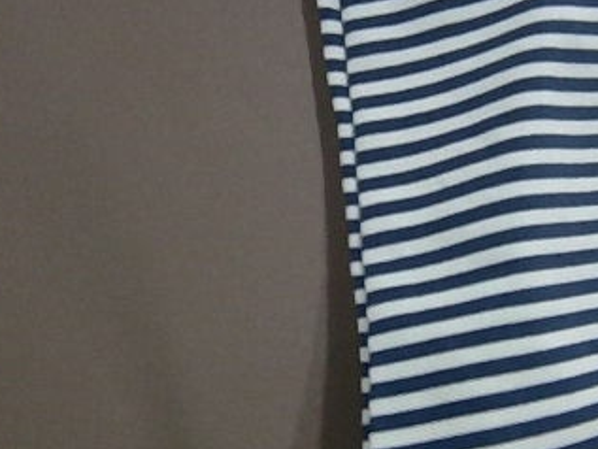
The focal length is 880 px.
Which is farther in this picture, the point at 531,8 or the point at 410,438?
the point at 531,8

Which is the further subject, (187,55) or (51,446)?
(187,55)

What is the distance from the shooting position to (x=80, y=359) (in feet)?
0.567

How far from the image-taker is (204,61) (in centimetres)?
19.2

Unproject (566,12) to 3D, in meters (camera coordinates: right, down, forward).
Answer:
(0.061, -0.048, 0.198)

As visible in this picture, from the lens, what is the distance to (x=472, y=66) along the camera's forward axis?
0.643ft

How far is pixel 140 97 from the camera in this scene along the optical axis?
0.188 m

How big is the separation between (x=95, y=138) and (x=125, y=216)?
0.018m

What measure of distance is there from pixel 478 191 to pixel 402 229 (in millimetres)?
18

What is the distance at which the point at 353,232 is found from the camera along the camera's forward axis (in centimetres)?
18.7

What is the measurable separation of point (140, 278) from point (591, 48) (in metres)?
0.113

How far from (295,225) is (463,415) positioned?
5.3 cm

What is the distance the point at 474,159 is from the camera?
0.189 m

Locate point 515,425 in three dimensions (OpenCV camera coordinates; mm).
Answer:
(43, 40, 172)

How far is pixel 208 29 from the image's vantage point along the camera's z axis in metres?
0.194

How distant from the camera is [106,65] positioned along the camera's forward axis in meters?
0.188

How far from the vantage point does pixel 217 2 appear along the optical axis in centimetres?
19.6

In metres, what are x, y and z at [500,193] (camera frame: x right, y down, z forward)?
(0.043, -0.007, 0.185)

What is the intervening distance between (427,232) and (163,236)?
55mm

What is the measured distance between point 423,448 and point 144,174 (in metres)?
0.079
